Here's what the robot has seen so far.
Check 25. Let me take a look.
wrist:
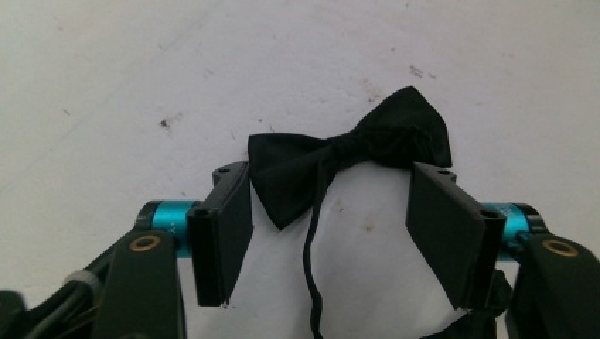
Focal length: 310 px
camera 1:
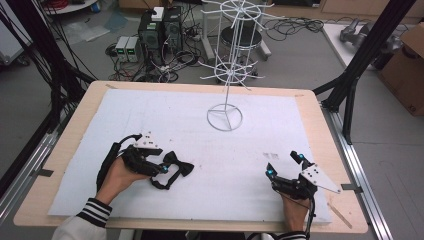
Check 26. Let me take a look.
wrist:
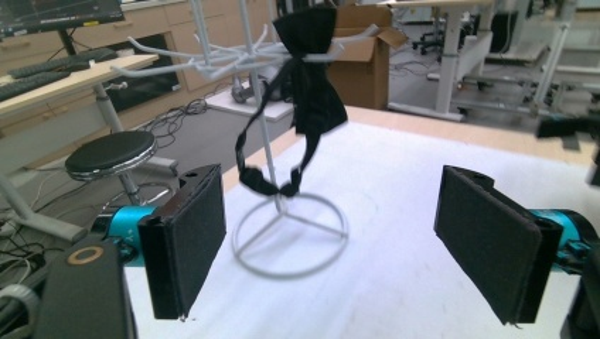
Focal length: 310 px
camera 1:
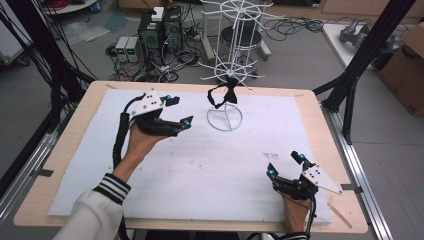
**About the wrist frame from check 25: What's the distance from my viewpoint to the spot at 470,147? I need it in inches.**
6.3in.

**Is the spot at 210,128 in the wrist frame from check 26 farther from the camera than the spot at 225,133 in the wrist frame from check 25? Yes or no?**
Yes.

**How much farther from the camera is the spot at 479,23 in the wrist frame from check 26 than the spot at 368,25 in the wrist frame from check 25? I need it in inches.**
88.9in.

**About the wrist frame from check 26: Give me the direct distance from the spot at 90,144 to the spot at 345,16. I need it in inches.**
67.7in.

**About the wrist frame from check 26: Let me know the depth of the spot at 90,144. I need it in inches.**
46.2in.

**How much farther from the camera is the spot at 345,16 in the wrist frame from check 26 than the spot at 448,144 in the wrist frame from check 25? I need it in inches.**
76.0in.

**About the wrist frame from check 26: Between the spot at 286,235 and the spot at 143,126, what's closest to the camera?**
The spot at 286,235.

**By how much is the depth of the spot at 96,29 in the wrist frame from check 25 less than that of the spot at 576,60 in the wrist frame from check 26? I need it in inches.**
95.3in.

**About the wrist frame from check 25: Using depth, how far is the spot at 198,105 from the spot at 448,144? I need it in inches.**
5.2in.

